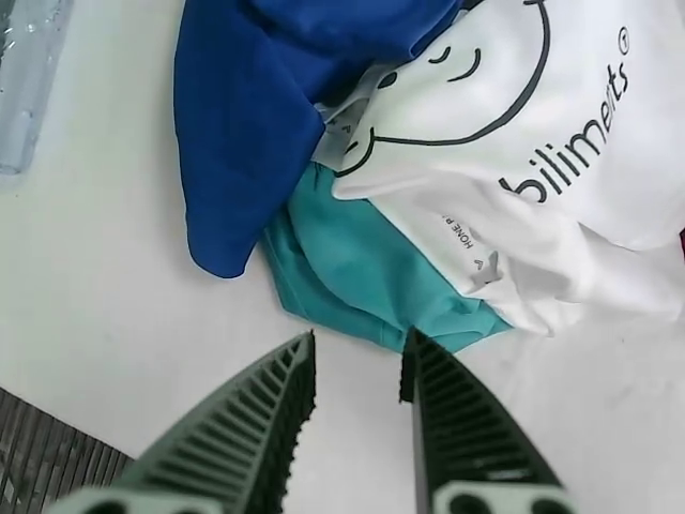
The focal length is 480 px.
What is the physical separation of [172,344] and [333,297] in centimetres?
12.2

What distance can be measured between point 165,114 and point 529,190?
23.9 cm

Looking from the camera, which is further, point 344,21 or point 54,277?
point 54,277

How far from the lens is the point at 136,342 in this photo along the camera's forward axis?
1.064ft

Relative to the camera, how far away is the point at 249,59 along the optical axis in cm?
23.7

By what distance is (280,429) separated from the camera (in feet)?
0.31

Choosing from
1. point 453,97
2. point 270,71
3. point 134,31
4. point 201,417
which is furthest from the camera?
point 134,31

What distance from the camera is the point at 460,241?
0.23 m

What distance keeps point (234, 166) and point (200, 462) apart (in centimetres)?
18.3

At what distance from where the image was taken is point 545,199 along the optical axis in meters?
0.18

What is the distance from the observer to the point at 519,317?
9.64 inches

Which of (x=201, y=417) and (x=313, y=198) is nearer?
(x=201, y=417)

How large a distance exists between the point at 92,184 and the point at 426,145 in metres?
0.25

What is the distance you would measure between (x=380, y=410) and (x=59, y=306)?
23.3 centimetres

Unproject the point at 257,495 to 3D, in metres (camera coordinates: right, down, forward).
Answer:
(-0.014, 0.038, 0.078)

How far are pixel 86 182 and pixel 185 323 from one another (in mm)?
120

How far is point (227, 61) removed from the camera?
0.798ft

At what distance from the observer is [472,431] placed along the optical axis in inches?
3.68

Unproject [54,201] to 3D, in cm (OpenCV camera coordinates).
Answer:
(-20.2, -3.9, 33.8)

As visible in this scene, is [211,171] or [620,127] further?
[211,171]

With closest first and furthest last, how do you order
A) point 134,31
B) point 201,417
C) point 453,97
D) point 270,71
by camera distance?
point 201,417 → point 453,97 → point 270,71 → point 134,31

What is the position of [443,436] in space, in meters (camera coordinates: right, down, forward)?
(0.019, 0.034, 0.092)

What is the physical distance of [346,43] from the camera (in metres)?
0.22
